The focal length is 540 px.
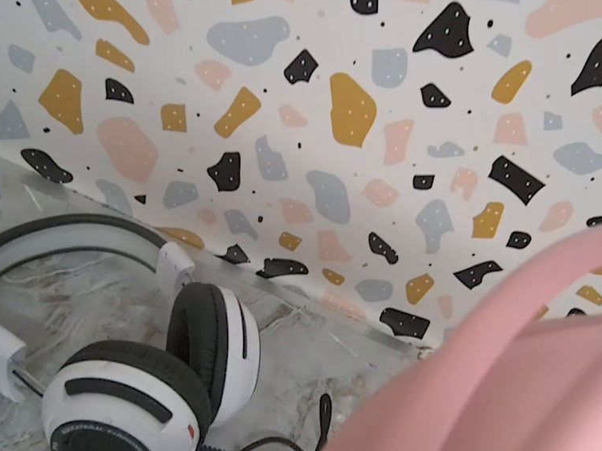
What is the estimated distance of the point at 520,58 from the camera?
42.7 centimetres

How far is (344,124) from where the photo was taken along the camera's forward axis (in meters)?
0.474

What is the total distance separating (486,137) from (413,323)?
22.0 cm

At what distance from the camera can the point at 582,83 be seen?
43.2 centimetres

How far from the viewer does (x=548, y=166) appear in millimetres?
473

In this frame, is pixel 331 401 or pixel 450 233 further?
pixel 450 233

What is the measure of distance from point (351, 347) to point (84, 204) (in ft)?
0.959

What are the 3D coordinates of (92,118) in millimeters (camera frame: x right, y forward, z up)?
(-189, 499, 87)

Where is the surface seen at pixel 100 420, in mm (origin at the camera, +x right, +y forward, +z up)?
(-113, 293, -104)

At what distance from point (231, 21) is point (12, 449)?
33.0cm

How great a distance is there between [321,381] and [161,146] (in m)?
0.252

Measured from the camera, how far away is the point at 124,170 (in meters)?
0.525

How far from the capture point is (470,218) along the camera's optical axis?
0.513 meters

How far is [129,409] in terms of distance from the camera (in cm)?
29.8

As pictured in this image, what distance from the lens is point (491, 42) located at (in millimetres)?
424

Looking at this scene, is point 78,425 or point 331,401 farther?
point 331,401

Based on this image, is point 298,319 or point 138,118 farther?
point 298,319

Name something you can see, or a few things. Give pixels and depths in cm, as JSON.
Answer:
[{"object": "metal strip", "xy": [297, 300], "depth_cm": 56.3}]
